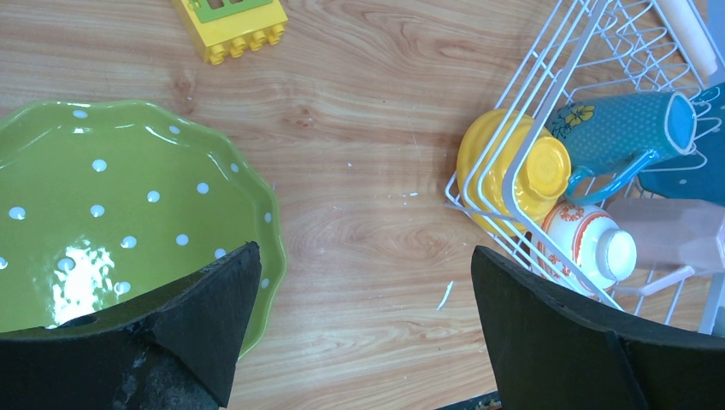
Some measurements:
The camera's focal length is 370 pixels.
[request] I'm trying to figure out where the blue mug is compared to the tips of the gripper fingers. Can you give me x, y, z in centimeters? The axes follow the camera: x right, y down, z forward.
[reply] (23.2, -8.6, 18.2)
